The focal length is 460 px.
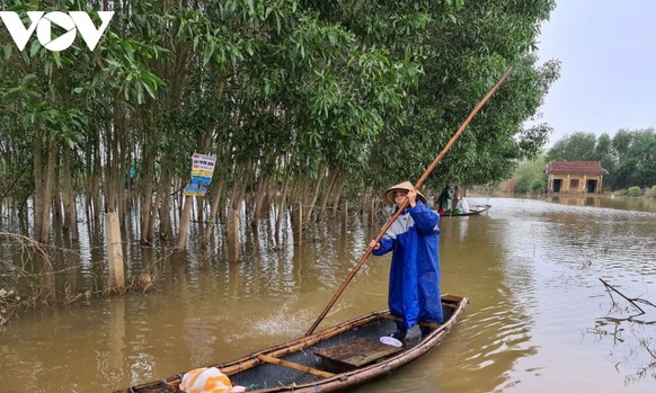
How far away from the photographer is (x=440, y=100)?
37.4ft

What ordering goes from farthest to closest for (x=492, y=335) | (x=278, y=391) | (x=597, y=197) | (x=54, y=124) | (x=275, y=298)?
(x=597, y=197) → (x=275, y=298) → (x=492, y=335) → (x=54, y=124) → (x=278, y=391)

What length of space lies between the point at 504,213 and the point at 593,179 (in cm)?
3091

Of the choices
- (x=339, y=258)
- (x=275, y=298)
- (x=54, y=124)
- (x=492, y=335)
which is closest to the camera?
(x=54, y=124)

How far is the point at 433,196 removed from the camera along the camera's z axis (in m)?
27.9

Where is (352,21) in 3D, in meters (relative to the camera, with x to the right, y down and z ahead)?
(0.41, -2.97, 7.89)

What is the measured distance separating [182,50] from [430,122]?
6.20 meters

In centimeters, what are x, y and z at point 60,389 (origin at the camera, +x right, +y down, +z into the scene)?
(-237, 170, 408)

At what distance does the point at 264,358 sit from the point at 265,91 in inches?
141

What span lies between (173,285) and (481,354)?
493 cm

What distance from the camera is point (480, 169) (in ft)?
59.1

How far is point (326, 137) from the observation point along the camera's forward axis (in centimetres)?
811

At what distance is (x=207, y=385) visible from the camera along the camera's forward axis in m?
3.29

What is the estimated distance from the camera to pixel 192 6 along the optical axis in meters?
7.36

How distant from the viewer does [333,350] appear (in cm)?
444

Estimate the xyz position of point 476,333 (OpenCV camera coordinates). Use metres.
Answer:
(1.89, 1.75, 5.88)

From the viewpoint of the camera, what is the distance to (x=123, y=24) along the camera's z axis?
264 inches

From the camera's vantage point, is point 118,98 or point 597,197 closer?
point 118,98

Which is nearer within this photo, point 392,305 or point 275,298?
point 392,305

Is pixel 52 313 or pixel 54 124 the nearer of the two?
pixel 54 124

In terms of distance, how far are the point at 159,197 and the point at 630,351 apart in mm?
9361

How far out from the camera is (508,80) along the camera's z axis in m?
11.0

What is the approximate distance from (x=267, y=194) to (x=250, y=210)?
836mm
